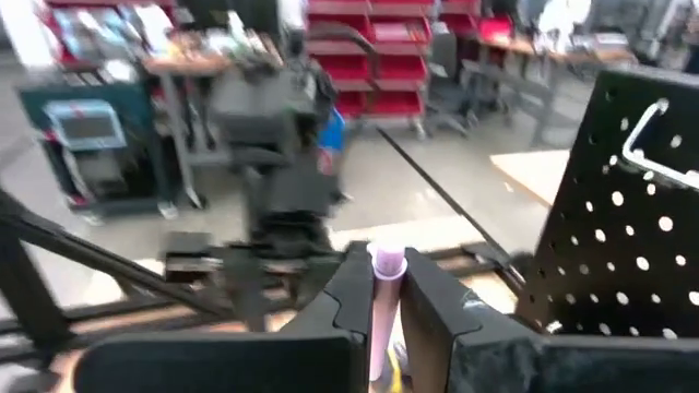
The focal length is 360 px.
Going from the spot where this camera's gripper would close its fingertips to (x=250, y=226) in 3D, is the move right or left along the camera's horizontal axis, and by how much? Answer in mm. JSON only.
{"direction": "left", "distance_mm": 90}

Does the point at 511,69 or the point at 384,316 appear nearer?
the point at 384,316

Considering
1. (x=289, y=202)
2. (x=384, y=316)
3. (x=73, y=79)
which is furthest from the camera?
(x=73, y=79)

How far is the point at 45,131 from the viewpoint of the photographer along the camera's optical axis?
1.901m

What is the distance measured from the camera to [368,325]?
0.062 metres

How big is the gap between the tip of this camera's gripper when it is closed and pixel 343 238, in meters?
0.641

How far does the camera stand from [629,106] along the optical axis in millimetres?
174

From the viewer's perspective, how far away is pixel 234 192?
8.365 ft

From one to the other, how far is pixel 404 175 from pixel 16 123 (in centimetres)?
390.5

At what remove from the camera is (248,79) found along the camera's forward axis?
280 millimetres

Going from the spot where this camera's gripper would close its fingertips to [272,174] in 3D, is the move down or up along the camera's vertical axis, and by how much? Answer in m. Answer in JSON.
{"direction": "up", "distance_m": 0.036}

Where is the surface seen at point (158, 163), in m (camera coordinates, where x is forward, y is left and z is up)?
(2.182, 1.193, 0.216)

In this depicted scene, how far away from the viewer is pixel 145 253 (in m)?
1.954

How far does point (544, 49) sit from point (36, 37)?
4.621 m

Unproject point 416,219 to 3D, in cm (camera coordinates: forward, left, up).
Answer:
(241.8, -45.0, -15.1)

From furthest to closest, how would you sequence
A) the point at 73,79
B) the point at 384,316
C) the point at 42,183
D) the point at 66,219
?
the point at 42,183
the point at 66,219
the point at 73,79
the point at 384,316

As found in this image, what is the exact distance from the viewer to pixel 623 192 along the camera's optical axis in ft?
0.603

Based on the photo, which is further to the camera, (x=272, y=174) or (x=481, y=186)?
(x=481, y=186)

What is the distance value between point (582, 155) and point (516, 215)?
2.504 meters

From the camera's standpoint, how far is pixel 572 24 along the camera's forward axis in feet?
8.884

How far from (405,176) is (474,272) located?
2.358m

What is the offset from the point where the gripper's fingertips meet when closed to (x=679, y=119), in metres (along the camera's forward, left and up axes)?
(0.047, -0.136, 0.053)

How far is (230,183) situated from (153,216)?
1.929 ft

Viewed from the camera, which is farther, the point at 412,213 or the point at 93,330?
the point at 412,213

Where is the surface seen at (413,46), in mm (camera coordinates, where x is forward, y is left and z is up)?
(3253, -578, 1402)

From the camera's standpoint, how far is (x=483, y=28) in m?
3.601

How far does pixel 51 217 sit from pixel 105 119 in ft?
2.786
